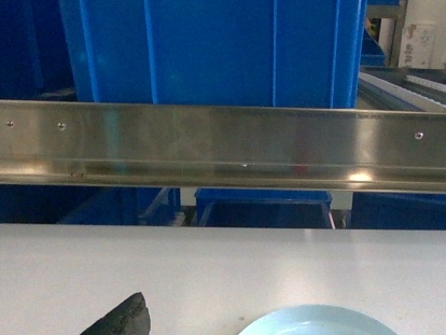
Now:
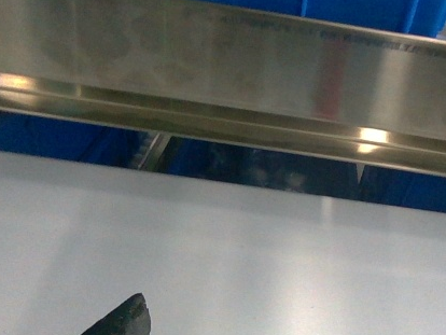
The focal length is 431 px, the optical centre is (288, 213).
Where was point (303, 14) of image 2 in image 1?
[274, 105]
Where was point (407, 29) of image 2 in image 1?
[332, 105]
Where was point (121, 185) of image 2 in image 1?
[165, 235]
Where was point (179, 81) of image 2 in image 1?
[206, 151]
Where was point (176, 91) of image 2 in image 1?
[204, 158]
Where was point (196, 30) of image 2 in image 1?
[215, 120]
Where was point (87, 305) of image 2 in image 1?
[155, 298]
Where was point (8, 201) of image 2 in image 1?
[91, 251]
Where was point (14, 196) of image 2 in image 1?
[95, 247]
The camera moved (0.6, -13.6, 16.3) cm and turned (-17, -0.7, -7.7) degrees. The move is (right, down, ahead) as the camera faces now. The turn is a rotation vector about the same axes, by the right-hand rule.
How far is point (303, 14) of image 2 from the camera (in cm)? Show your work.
Match in image 1: (274, 105)
Lens distortion: small
Without the rotation = (274, 105) rotated by (17, 0.7, 7.7) degrees = (304, -47)
Disparity in y = -47 − 14 = -61 px
Pixels from centre = -47 − 213 = -260 px
Depth = (focal length × move down − pixels from centre × move ahead) ÷ disparity = (431 × (-13.6) − (-260) × 16.3) ÷ (-61) = (-5861.6 − (-4238)) ÷ (-61) = -1623.6 ÷ (-61) = 26.6 cm
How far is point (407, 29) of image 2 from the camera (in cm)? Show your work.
Match in image 1: (332, 105)
Lens distortion: small
Without the rotation = (332, 105) rotated by (17, 0.7, 7.7) degrees = (369, -38)
Disparity in y = -38 − 29 = -67 px
Pixels from centre = -38 − 213 = -251 px
Depth = (focal length × move down − pixels from centre × move ahead) ÷ disparity = (431 × (-13.6) − (-251) × 16.3) ÷ (-67) = (-5861.6 − (-4091.3)) ÷ (-67) = -1770.3 ÷ (-67) = 26.4 cm
